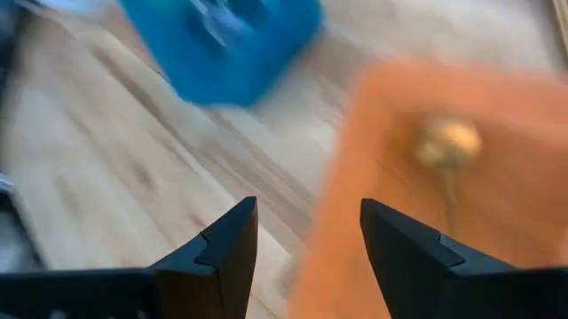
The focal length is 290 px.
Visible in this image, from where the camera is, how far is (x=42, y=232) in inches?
18.11

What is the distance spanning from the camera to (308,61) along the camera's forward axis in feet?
0.778

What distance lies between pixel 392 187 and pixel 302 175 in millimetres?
71

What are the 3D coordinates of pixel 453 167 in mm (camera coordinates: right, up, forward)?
(104, -6, 180)

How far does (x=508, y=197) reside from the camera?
16.5 cm

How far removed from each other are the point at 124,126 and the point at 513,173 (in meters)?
0.397

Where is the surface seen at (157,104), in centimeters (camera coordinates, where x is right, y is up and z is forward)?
(-15.3, 6.4, 33.2)

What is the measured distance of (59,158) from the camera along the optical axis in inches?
17.54

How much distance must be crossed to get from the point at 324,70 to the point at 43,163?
50.9 centimetres

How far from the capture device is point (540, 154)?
0.524 feet

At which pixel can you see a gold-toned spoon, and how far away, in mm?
[448,146], 182 mm

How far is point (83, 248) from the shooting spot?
0.394m

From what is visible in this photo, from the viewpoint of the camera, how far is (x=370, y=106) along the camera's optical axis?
209mm

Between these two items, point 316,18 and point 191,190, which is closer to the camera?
point 316,18

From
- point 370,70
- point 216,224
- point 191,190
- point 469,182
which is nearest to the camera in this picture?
point 216,224

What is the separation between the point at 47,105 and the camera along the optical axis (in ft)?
1.579

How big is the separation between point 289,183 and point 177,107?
16.5cm
